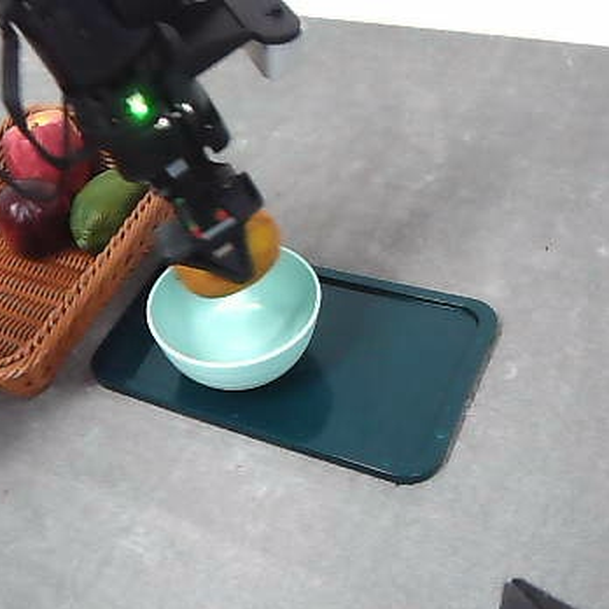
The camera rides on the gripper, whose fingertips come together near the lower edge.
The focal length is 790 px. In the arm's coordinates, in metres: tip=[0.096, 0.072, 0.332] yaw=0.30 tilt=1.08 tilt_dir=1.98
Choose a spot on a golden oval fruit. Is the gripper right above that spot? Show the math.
Golden oval fruit: pixel (258, 247)
Spot straight below the gripper: below the picture
Error right in the picture ≈ -0.011 m
Error up in the picture ≈ 0.339 m
Picture right, in the arm's axes = (cos(yaw), sin(yaw)) = (cos(0.30), sin(0.30)) = (0.955, 0.296)
Picture up, in the arm's axes = (-sin(yaw), cos(yaw)) = (-0.296, 0.955)
Move = error right × picture right + error up × picture up = -0.011 × (0.955, 0.296) + 0.339 × (-0.296, 0.955) = (-0.111, 0.320) m
Target = tip + move = (0.096, 0.072) + (-0.111, 0.320) = (-0.015, 0.392) m
Length of the move = √((-0.111)² + 0.320²) = 0.339 m
Lined up (within 0.02 m)? 0.339 ≥ 0.02, so no
